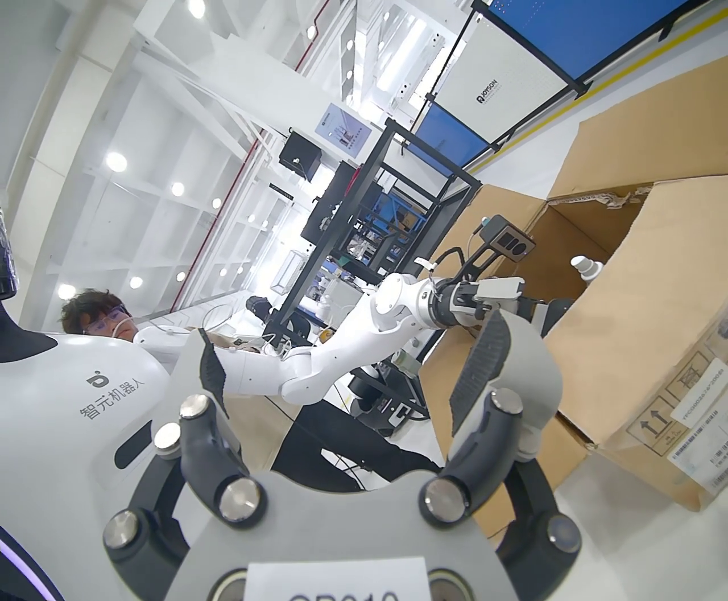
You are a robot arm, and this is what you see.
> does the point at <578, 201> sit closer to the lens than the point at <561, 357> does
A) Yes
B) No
B)
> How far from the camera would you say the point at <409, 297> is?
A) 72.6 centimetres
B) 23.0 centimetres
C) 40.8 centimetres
C)
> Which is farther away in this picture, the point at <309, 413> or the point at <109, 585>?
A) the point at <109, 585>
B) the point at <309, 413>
B)
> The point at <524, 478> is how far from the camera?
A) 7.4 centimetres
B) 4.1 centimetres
A)
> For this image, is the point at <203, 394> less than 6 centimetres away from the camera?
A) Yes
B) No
B)
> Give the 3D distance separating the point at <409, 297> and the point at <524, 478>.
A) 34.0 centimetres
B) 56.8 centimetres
A)
